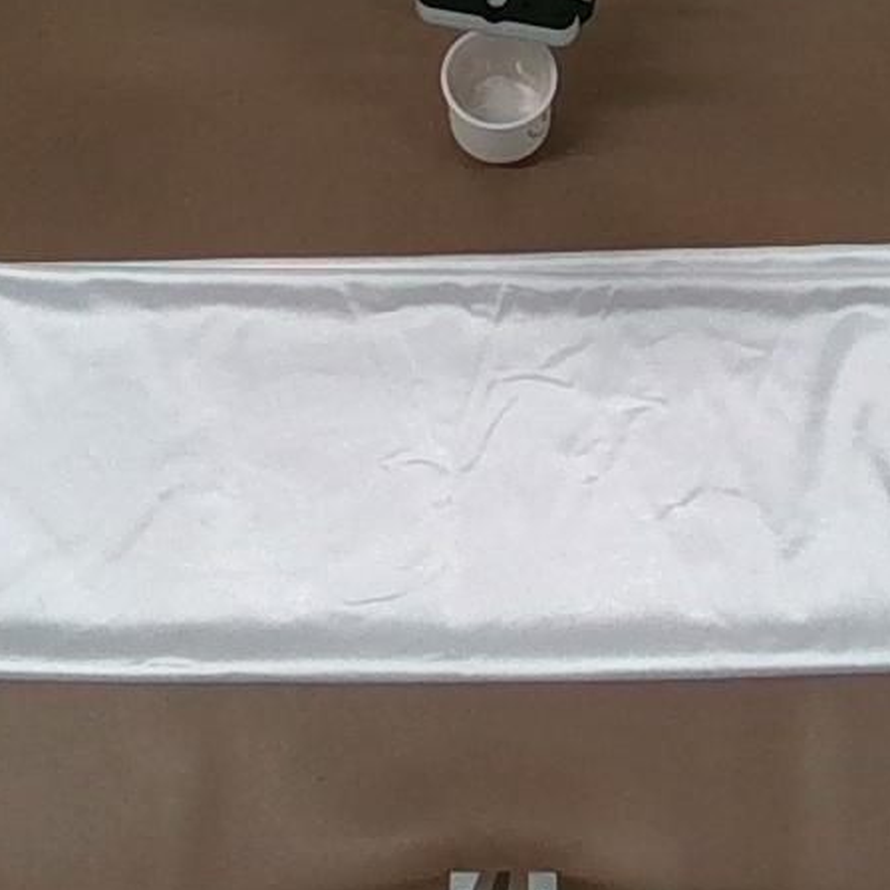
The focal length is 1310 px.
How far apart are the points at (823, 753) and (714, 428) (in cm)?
25.8
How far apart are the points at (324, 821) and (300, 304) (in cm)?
40.5
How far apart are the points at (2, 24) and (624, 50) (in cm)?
57.8
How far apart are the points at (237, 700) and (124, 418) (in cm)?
24.7
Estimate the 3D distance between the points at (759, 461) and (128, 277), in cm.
54.7
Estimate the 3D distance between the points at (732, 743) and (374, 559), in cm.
30.7
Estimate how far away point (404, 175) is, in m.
1.157
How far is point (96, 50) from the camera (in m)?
1.210
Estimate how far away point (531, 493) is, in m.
1.052
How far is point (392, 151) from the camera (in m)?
1.160
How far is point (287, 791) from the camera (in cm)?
98.4
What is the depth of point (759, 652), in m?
0.996
